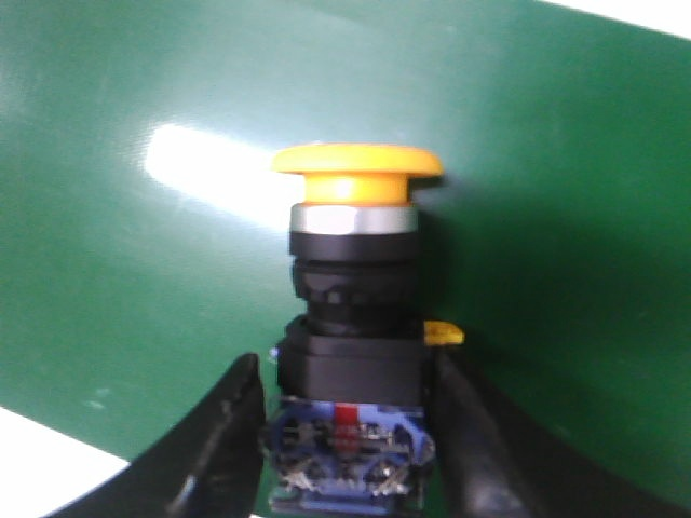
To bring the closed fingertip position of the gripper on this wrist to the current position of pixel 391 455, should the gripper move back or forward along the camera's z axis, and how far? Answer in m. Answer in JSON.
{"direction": "back", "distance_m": 0.019}

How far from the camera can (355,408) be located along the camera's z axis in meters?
0.100

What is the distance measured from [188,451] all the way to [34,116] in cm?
11.9

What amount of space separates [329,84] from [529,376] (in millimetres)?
90

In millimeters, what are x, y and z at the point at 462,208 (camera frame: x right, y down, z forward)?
(30, -10, 134)

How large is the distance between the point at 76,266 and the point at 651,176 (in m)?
0.151

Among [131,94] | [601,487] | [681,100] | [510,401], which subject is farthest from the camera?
[131,94]

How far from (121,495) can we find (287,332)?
0.047 metres

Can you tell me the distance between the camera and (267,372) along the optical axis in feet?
0.466

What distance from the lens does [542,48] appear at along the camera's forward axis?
13.1cm

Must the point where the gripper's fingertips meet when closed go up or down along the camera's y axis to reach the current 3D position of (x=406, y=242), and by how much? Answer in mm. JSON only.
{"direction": "up", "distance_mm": 33}

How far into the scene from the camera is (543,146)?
13.1 cm

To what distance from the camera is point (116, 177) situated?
0.485 feet

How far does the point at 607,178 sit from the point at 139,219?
12.1cm

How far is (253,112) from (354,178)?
0.177 feet

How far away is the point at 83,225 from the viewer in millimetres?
149

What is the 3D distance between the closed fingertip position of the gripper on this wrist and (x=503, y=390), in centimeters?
4.2

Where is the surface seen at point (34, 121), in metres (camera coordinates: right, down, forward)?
(-0.087, -0.035, 0.151)

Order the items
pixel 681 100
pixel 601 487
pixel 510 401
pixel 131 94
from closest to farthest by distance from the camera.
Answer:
pixel 601 487 → pixel 510 401 → pixel 681 100 → pixel 131 94

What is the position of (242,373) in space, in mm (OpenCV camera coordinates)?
(-19, 24, 101)

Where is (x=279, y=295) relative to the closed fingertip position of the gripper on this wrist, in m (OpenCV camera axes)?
(-0.020, -0.019, 0.025)

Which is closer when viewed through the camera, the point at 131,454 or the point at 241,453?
the point at 241,453

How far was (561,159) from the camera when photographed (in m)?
0.131

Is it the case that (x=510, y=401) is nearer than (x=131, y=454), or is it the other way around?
(x=510, y=401)

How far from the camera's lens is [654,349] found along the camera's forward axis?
129mm

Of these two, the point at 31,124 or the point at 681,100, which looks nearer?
the point at 681,100

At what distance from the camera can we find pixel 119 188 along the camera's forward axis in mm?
148
